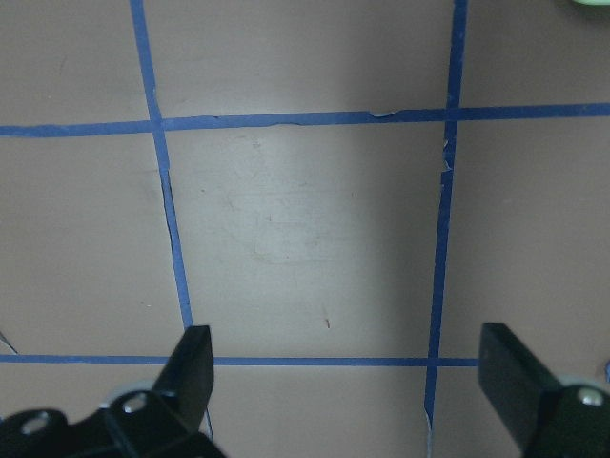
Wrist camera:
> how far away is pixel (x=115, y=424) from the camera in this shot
9.2 centimetres
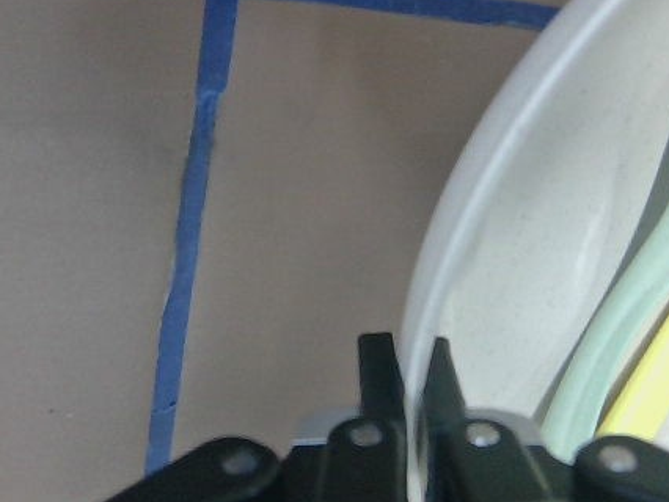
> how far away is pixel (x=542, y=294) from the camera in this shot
18.4 centimetres
